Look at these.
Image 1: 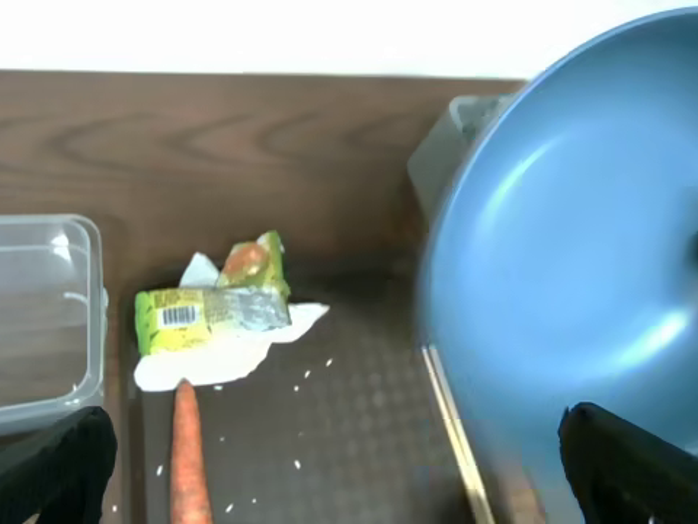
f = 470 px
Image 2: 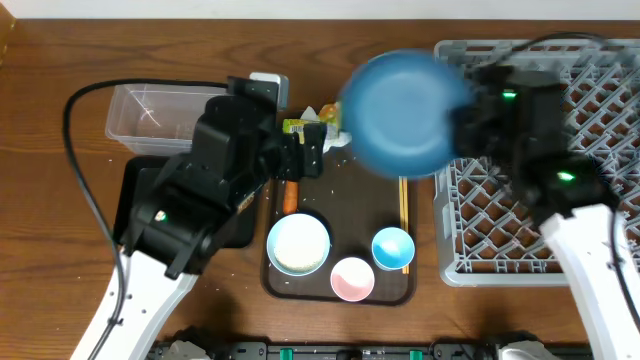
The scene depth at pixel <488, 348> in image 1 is 231 millimetres.
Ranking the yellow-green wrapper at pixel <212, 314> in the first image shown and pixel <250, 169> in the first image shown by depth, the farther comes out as pixel <250, 169> in the first image shown.
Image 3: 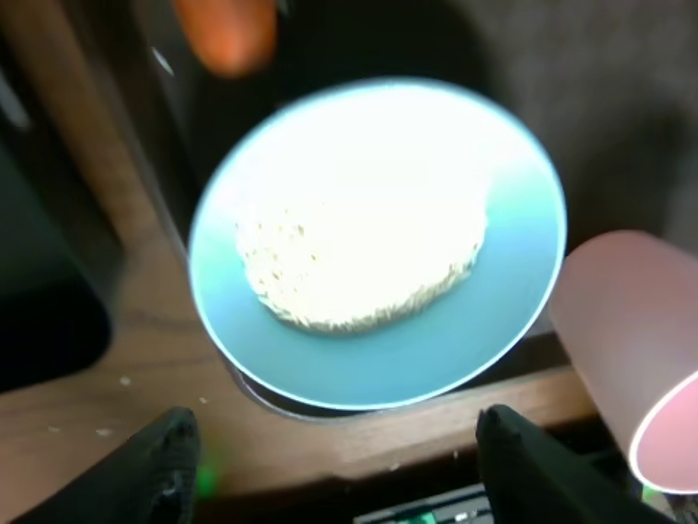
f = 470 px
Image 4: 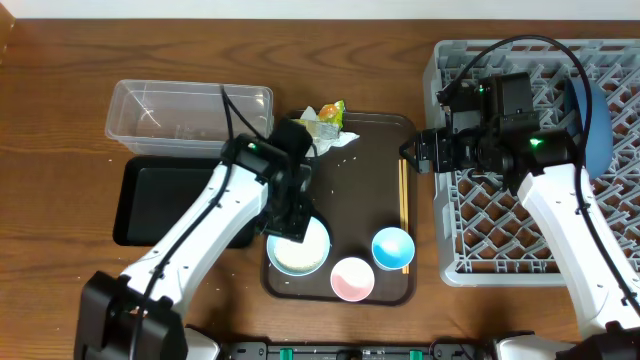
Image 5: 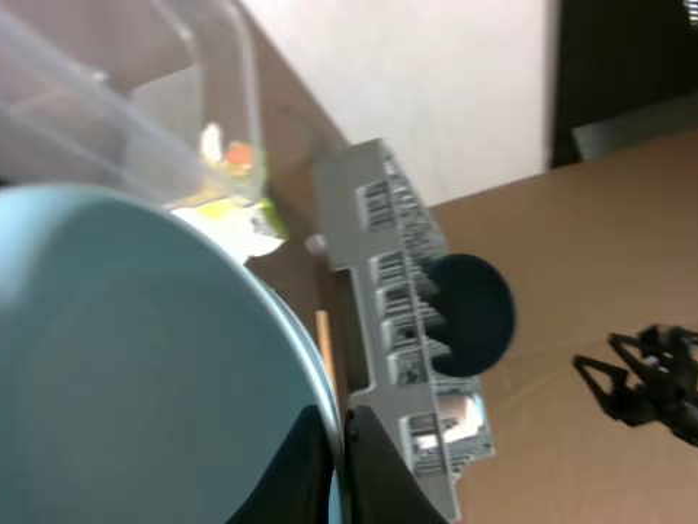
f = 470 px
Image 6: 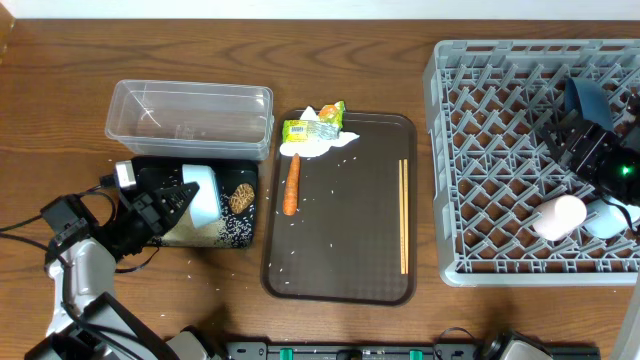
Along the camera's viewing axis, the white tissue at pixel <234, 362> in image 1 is 389 millimetres out.
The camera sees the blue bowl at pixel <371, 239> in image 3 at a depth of 183 millimetres.
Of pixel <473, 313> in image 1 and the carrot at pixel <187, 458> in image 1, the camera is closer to pixel <473, 313> in image 1.
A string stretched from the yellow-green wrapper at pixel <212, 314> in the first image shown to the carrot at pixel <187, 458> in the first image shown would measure 110 millimetres.
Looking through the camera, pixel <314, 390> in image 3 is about 174 millimetres away.
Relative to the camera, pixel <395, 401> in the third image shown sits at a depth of 175 millimetres.
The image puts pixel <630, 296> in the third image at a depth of 174 millimetres.
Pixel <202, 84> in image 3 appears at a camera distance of 158 millimetres.
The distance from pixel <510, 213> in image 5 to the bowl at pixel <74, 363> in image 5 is 1132 millimetres.
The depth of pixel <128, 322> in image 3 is 205 millimetres.
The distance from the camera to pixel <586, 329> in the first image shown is 253 millimetres.
